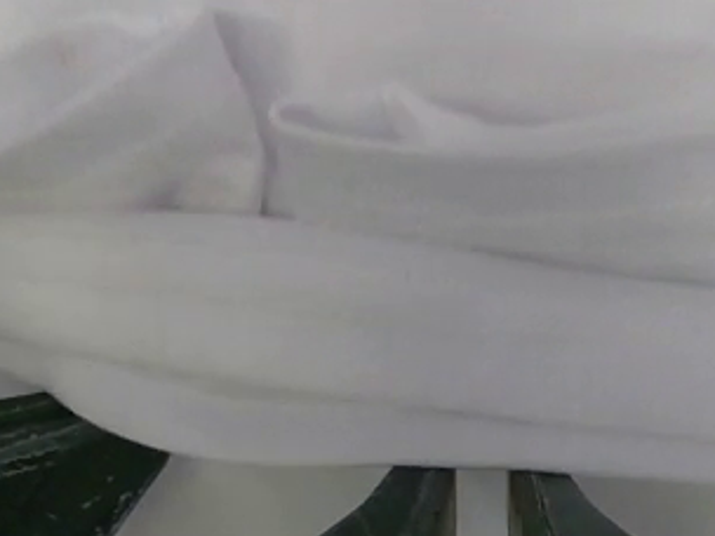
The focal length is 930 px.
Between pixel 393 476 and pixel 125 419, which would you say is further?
pixel 125 419

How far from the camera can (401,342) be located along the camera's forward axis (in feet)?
0.498

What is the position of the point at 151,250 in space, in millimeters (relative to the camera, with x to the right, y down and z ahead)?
(-33, -3, 157)

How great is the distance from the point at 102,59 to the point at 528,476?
0.349ft

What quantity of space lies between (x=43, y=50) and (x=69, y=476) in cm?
7.7

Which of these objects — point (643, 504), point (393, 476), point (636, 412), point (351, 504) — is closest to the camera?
point (393, 476)

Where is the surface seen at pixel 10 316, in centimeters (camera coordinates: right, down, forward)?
(-5.6, 0.8, 15.9)

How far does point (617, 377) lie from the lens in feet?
0.463

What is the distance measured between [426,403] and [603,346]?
0.101 ft

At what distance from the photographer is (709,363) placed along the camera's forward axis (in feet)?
0.440

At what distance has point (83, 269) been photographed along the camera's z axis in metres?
0.157

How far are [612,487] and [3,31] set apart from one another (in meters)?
0.147

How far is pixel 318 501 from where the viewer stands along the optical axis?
0.187m

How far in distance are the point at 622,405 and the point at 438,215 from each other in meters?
0.042

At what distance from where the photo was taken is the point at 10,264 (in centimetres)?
15.9

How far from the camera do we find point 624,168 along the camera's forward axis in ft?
0.430

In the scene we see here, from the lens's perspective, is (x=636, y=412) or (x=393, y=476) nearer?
(x=393, y=476)

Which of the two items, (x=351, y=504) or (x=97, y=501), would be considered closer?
(x=97, y=501)

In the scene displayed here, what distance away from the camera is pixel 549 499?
0.106 meters

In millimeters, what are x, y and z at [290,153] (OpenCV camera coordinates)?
(-10, -18, 157)

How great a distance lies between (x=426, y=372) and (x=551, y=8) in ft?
0.211

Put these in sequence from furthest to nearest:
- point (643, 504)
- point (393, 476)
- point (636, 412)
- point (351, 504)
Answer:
point (351, 504), point (643, 504), point (636, 412), point (393, 476)

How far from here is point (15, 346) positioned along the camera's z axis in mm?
165
